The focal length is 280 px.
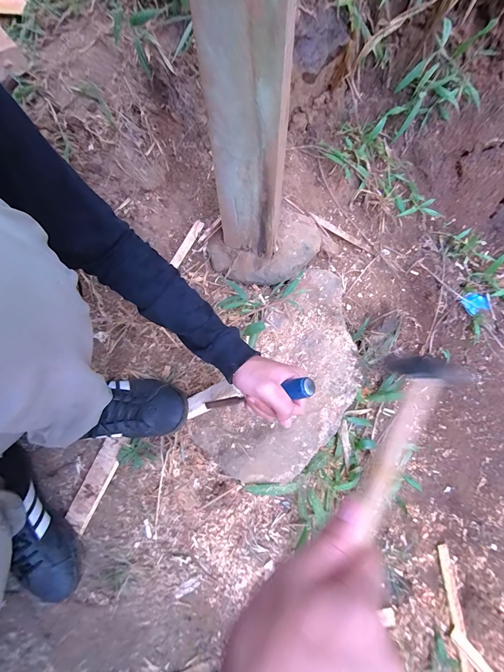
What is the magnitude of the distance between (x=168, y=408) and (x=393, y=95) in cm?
94.2

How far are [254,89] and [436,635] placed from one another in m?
1.022

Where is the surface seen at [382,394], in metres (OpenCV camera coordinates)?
(0.308, 0.138, 0.664)

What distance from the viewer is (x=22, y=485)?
0.472 m

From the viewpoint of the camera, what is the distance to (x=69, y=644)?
484 mm

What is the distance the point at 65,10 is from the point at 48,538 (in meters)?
1.050

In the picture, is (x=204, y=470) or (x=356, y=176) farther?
(x=356, y=176)

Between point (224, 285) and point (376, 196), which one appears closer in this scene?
point (224, 285)

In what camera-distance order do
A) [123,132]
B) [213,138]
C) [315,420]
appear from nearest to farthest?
1. [213,138]
2. [315,420]
3. [123,132]

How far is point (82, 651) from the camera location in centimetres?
49.1

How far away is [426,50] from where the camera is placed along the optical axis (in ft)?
2.189

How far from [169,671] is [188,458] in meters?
0.396

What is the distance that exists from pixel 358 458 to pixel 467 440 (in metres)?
0.296

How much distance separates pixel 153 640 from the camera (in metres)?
0.523

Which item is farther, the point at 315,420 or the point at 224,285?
the point at 224,285

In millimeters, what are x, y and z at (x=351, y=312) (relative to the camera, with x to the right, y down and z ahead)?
(237, -57, 670)

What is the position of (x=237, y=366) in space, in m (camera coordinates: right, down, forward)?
(-0.018, 0.038, 0.350)

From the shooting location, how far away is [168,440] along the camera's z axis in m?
0.518

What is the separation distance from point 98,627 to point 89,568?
0.331 feet

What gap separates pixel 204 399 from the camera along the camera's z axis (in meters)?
0.485

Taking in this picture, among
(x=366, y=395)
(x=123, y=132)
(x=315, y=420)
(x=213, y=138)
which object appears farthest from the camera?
(x=366, y=395)

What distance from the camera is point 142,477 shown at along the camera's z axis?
1.723 ft

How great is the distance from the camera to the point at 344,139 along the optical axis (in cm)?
70.5
